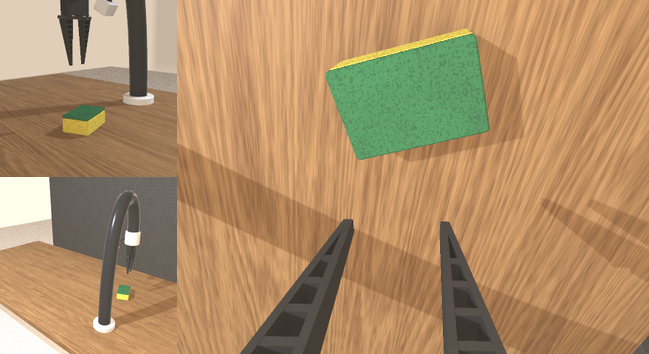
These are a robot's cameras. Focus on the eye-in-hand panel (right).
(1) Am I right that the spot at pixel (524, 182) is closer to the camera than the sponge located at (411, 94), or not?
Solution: No.
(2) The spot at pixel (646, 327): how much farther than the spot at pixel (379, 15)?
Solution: 139mm.
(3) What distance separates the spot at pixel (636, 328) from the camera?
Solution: 352mm.
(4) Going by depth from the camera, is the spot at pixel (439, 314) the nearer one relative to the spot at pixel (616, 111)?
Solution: No.
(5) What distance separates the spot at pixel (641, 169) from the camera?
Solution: 256mm.
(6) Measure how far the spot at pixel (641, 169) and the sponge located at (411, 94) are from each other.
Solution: 201mm.
